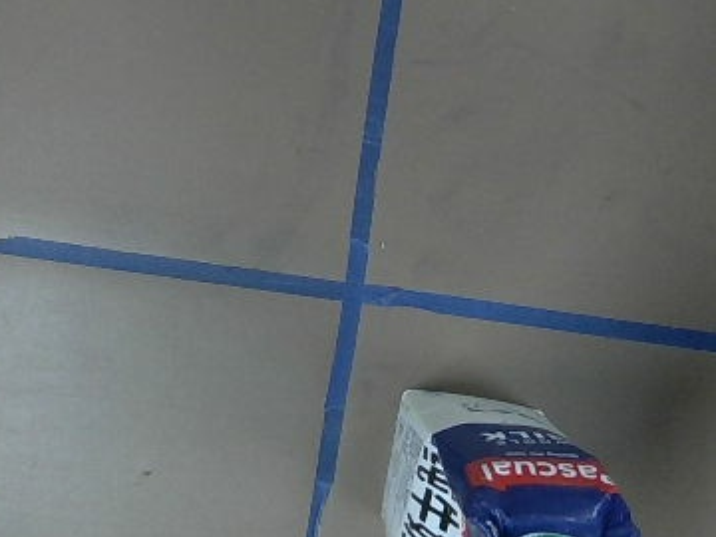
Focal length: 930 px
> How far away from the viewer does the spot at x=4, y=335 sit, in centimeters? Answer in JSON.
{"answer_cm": 48.0}
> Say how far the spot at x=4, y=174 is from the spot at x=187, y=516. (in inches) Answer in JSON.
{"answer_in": 7.9}
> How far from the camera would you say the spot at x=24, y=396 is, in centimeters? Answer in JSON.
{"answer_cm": 48.3}
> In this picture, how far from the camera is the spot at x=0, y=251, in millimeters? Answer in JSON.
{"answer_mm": 478}
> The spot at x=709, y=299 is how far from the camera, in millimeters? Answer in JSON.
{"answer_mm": 488}
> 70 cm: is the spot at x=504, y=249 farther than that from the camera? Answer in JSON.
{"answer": false}
